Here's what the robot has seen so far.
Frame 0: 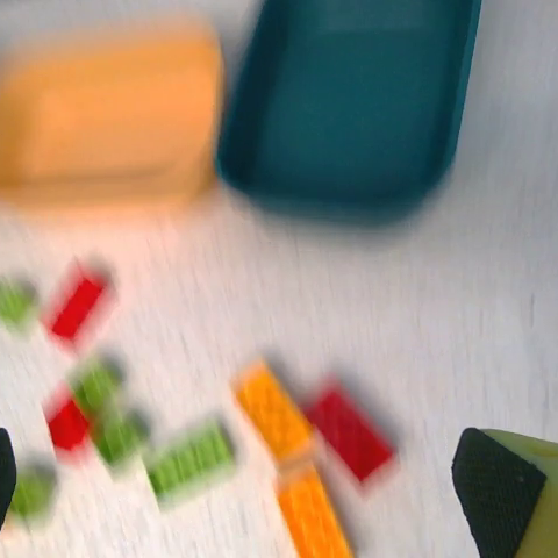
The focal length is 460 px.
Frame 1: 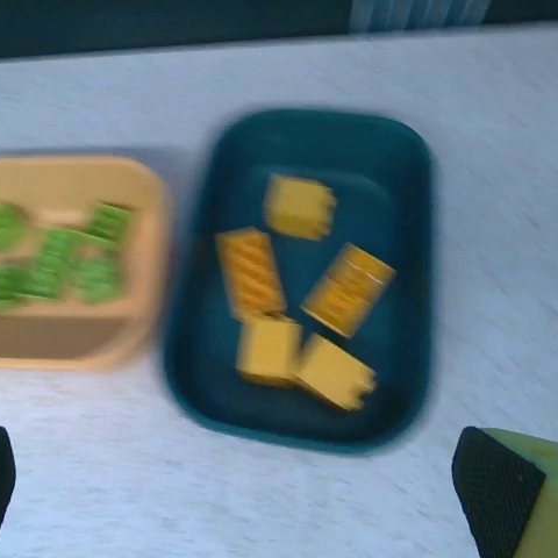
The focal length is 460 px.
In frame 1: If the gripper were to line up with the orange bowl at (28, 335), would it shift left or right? left
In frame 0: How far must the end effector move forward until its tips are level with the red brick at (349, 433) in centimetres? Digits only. 15.2
